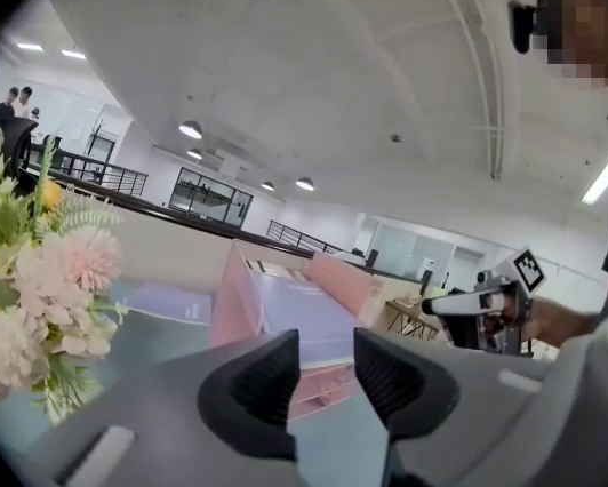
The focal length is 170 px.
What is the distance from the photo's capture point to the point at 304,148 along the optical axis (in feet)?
15.073

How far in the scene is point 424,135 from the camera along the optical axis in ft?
8.044

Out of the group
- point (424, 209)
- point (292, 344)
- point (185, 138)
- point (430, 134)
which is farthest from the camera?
point (185, 138)

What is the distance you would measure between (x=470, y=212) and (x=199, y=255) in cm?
398.3

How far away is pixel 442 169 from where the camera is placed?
285.8 centimetres

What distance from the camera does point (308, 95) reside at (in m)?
2.741

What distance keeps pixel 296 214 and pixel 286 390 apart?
6.410m

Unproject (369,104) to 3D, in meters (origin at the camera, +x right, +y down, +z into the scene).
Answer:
(1.093, -2.482, 2.420)

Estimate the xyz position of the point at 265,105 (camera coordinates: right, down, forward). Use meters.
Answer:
(-0.946, -3.141, 3.334)

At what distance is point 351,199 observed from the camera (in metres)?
4.507

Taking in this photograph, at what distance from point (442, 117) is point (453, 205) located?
1.684 m

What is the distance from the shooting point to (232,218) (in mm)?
6827

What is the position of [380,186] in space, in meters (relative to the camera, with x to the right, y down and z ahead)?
(1.859, -1.424, 3.889)

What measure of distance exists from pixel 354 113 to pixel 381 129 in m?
0.624

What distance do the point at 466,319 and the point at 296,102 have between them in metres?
4.196

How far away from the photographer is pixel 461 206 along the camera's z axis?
2.505 m

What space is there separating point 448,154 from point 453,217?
1.307 metres

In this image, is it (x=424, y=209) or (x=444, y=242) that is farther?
(x=444, y=242)

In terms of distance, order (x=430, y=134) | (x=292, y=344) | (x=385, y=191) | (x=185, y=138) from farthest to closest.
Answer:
1. (x=185, y=138)
2. (x=385, y=191)
3. (x=430, y=134)
4. (x=292, y=344)

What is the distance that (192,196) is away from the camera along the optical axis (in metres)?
6.038

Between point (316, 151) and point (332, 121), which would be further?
point (316, 151)

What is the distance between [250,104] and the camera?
11.067 ft

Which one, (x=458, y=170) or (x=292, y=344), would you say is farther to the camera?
(x=458, y=170)
